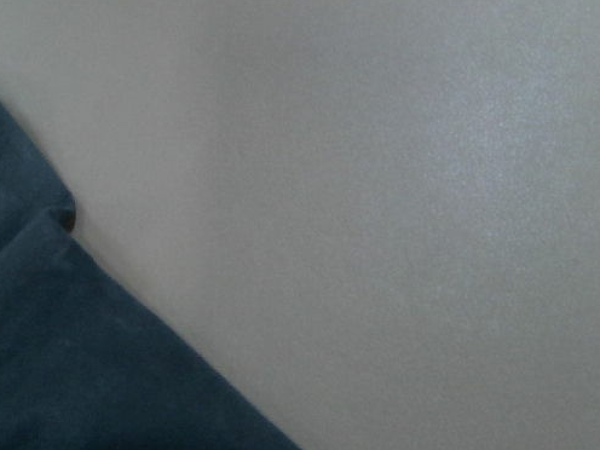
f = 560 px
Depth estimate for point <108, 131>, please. approx. 201 millimetres
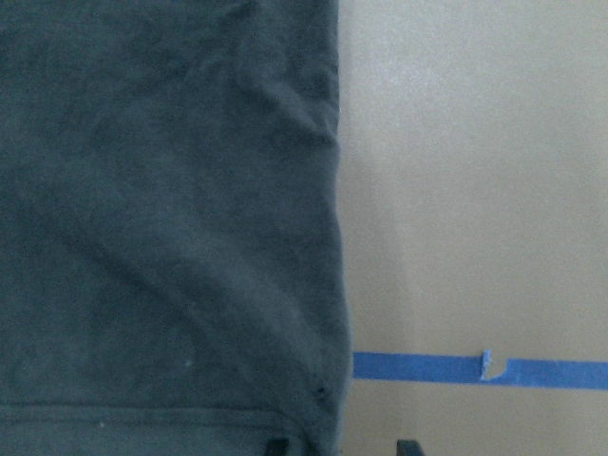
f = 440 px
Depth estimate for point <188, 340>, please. approx. 168 millimetres
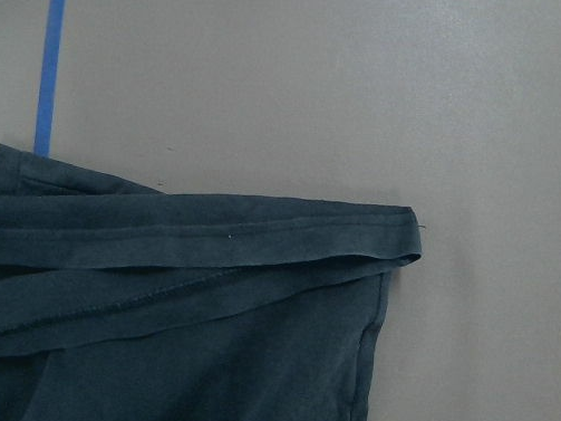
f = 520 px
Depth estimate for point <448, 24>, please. approx. 294 millimetres
